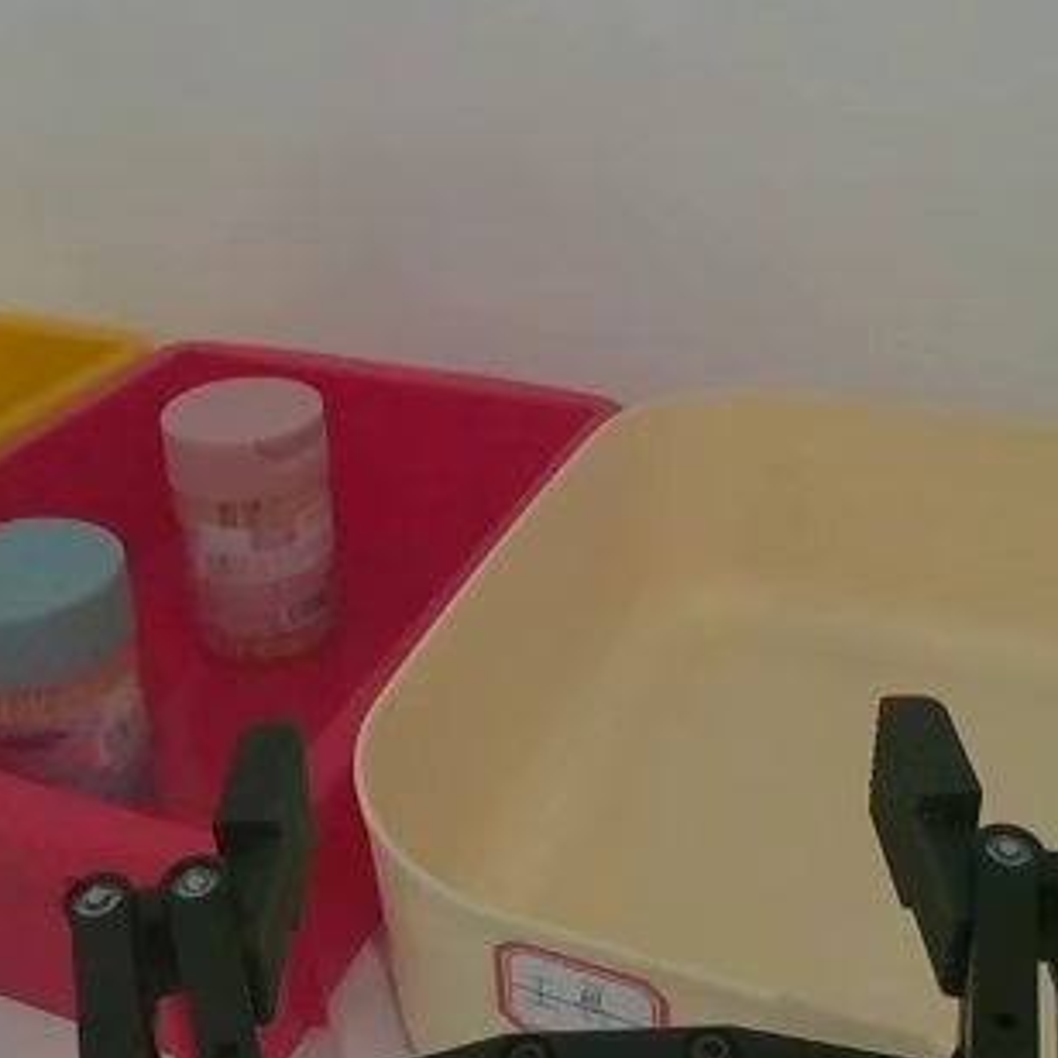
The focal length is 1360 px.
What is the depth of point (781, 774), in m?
0.387
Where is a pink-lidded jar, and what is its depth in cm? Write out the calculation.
Pixel: (245, 437)
Opposite edges: (238, 378), (269, 658)
Apparent size = √((269 − 238)² + (658 − 378)²) = 282 px
Physical size ≈ 8.9 cm
Depth = focal length × physical size / apparent size = 1360 × 8.9 / 282 = 42.9 cm
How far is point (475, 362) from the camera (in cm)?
54.5
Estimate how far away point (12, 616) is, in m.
0.306
